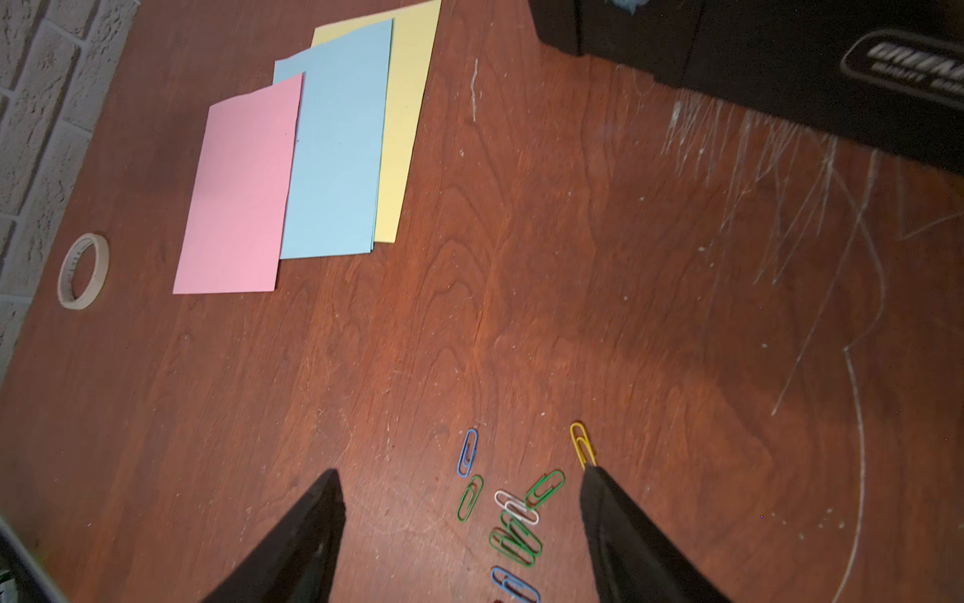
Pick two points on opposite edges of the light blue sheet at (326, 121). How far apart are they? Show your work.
True size ≈ 20.2 cm
Edge pixels: (315, 256), (333, 40)
Size in the image = sqrt((333 - 315)^2 + (256 - 40)^2) = 217 px
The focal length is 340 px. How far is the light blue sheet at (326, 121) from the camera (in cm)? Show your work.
Depth = focal length * true size / size in the image = 340 * 20.2 / 217 = 31.6 cm
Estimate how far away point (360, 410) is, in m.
0.251
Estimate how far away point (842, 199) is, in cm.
17.0
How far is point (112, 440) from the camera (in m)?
0.351
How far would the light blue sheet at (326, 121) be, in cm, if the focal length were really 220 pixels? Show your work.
Depth = focal length * true size / size in the image = 220 * 20.2 / 217 = 20.5 cm
